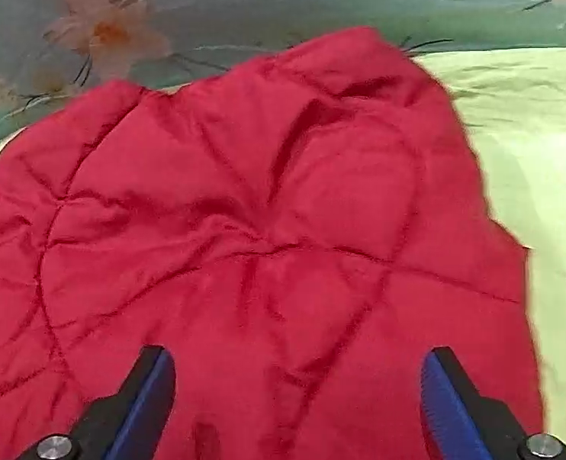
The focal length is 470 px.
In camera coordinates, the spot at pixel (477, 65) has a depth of 29.9 cm.
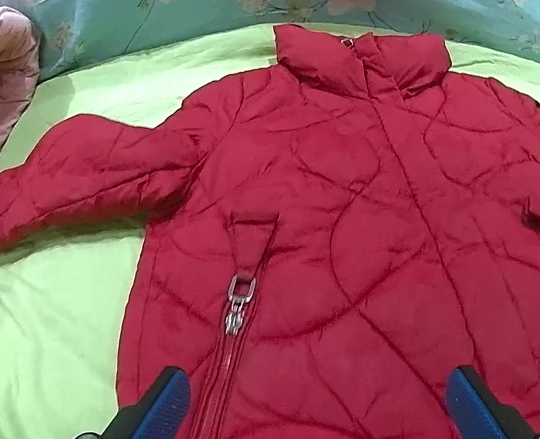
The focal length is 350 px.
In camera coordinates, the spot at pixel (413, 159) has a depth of 32.5 cm.
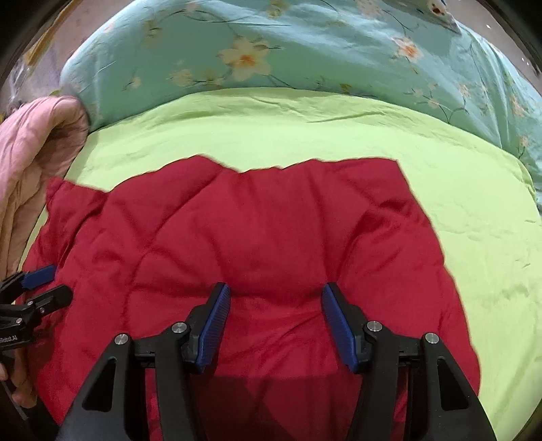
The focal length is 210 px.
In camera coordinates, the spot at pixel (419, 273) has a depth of 10.7 cm.
